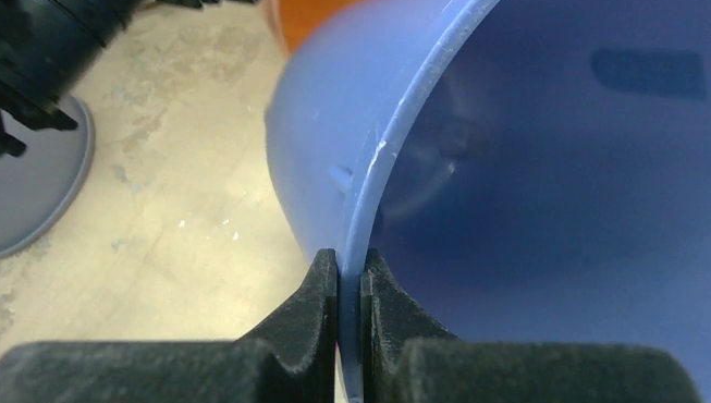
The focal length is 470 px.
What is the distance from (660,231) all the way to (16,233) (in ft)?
2.102

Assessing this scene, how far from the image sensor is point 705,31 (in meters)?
0.170

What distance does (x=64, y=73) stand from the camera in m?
0.250

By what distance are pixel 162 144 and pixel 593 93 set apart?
0.496m

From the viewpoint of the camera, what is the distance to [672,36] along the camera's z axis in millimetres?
175

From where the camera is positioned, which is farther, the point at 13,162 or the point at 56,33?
the point at 13,162

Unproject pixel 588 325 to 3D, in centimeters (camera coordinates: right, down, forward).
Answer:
(10.1, 5.4, 20.3)

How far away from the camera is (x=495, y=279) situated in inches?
8.51

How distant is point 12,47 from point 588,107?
27.3cm

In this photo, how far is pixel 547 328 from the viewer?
0.205 meters

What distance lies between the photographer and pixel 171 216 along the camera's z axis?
520mm

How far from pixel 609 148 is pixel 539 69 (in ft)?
0.156

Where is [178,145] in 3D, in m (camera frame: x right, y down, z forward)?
(-0.211, -0.066, 0.558)

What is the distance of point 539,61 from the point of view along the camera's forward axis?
0.198 meters

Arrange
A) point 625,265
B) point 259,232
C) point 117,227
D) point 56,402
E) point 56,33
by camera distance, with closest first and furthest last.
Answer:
point 56,402 < point 625,265 < point 56,33 < point 259,232 < point 117,227

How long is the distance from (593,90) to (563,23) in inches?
1.34

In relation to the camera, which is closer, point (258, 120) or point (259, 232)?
point (259, 232)

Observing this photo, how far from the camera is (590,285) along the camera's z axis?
0.680ft

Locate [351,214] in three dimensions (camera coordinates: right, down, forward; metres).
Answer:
(-0.001, 0.003, 0.115)

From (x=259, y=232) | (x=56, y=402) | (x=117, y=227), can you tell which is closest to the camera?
(x=56, y=402)

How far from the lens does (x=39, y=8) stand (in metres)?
0.233

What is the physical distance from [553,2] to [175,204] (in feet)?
1.477

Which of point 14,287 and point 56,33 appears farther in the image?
point 14,287
